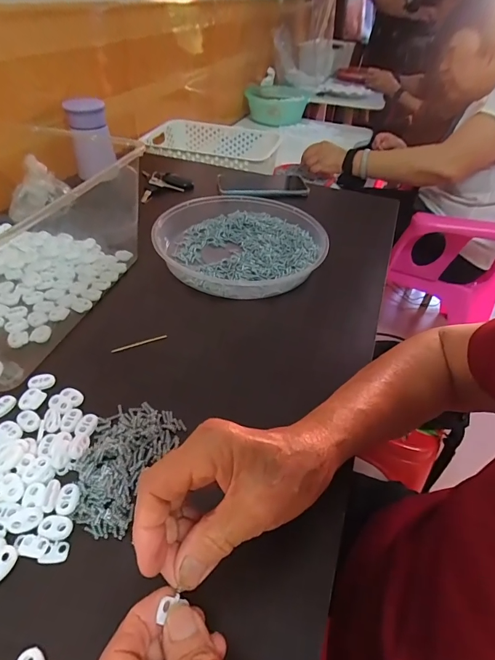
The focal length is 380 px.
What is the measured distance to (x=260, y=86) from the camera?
1.569 m

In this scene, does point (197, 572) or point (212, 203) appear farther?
point (212, 203)

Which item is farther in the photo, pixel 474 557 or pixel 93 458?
pixel 93 458

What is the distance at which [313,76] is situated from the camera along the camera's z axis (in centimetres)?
187.6

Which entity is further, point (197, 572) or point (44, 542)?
point (44, 542)

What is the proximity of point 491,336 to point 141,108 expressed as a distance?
1.362 m

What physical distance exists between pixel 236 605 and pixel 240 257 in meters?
0.390

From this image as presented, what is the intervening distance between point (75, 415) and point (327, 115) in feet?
5.550

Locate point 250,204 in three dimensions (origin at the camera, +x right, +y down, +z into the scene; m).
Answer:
(0.004, -0.200, 0.603)

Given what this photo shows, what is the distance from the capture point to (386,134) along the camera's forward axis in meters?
1.123

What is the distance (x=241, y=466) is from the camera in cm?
20.0

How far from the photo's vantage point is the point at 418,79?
1835 mm

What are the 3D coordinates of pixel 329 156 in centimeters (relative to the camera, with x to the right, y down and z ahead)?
(20.8, -43.9, 95.8)

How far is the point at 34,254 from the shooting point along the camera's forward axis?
0.497 m

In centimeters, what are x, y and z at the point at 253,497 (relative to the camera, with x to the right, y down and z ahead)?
(0.3, 8.6, 19.6)

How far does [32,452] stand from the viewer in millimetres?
299

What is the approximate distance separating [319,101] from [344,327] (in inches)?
54.90

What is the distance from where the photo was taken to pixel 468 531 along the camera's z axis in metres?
0.237

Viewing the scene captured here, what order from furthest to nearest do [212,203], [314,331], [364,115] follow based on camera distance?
[364,115], [212,203], [314,331]

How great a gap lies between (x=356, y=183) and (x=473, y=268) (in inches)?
17.23

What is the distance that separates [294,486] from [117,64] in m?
0.902

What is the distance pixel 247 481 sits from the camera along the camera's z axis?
0.199m

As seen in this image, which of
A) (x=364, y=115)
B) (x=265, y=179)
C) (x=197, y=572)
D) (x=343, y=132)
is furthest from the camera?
(x=364, y=115)
